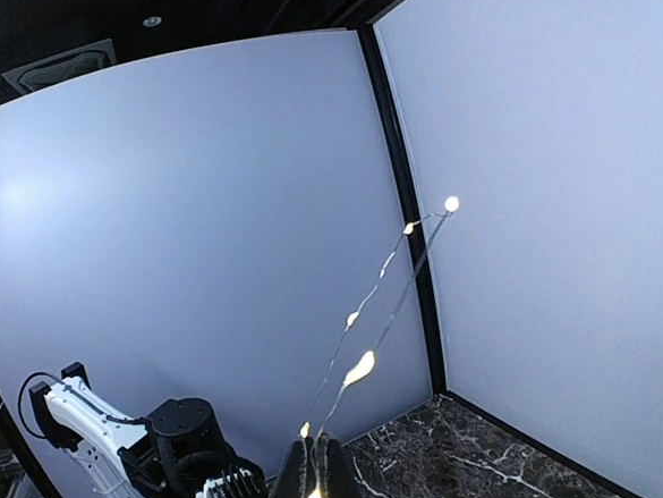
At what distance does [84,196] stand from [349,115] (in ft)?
1.90

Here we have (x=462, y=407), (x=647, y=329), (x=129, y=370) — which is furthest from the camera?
(x=462, y=407)

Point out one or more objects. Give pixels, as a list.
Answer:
- fairy lights (359, 371)

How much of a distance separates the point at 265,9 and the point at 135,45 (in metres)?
1.27

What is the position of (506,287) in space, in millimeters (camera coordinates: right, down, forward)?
(343, 74, 708)

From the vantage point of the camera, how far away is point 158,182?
0.68 m

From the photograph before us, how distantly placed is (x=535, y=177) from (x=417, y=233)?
370 mm

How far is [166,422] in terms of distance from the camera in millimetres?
292

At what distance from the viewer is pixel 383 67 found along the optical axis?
0.83m

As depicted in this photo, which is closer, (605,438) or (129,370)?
(605,438)

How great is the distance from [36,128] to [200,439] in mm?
654

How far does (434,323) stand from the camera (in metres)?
0.95

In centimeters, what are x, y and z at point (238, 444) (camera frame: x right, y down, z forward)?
(-20.6, 43.9, 78.3)

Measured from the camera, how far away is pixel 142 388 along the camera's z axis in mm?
688

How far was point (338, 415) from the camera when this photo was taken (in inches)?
34.79

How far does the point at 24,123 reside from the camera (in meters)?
0.55

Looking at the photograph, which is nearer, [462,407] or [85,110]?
[85,110]

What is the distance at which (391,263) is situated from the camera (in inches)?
35.73
